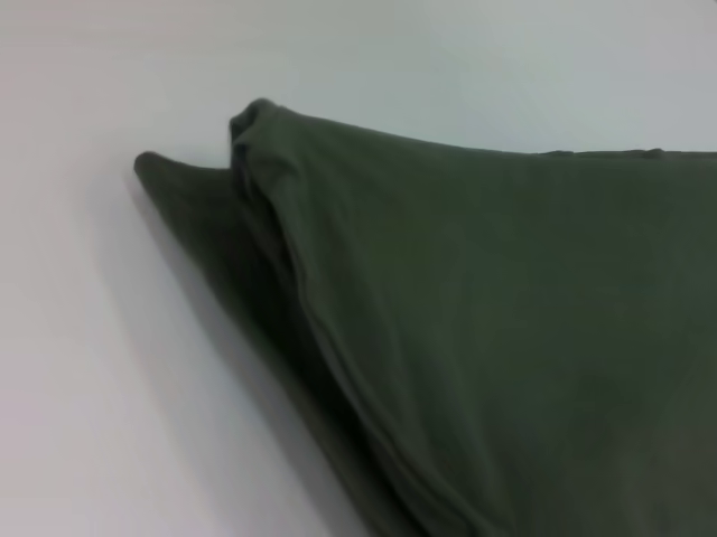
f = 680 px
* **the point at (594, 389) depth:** 30.0 centimeters
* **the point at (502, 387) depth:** 28.6 centimeters
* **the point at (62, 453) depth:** 20.7 centimeters
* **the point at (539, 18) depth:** 61.1 centimeters
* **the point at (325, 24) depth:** 45.7 centimeters
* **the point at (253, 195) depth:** 30.1 centimeters
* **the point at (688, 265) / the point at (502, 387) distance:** 16.2 centimeters
